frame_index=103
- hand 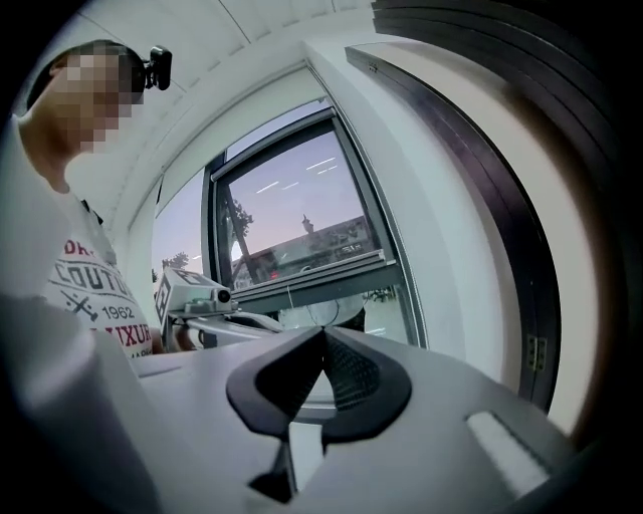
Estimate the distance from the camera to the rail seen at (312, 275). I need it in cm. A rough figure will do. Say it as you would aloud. fifty-seven centimetres
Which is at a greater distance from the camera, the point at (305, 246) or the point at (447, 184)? the point at (305, 246)
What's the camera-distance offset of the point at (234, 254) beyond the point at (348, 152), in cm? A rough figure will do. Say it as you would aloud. fourteen centimetres
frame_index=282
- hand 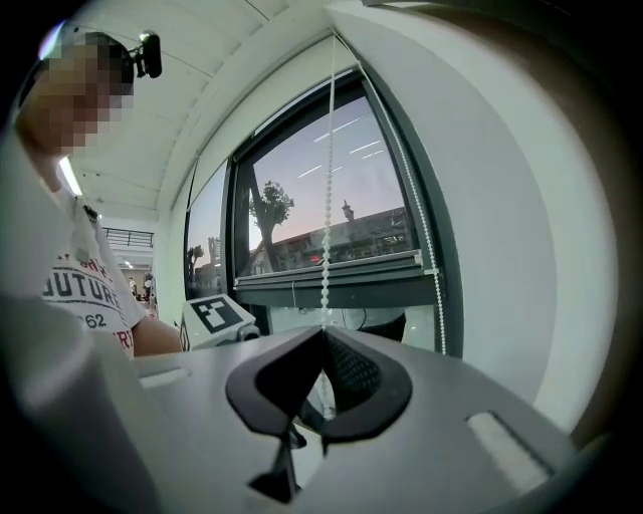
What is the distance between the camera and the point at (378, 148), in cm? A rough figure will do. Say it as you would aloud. forty centimetres
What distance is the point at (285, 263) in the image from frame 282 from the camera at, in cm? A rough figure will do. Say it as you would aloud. fifty-six centimetres
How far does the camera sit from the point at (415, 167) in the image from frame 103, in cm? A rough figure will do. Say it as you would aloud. twenty-four centimetres
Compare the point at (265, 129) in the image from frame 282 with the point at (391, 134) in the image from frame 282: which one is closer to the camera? the point at (391, 134) in the image from frame 282
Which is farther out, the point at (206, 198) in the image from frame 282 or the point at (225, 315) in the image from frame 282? the point at (206, 198) in the image from frame 282
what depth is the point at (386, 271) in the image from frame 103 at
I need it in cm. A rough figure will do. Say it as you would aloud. fifty-one centimetres
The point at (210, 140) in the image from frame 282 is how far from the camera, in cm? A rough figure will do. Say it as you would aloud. one hundred eight centimetres
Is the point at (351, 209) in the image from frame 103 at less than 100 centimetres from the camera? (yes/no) yes
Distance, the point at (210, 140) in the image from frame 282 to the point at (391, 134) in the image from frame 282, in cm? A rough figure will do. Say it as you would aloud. one hundred seventy-two centimetres
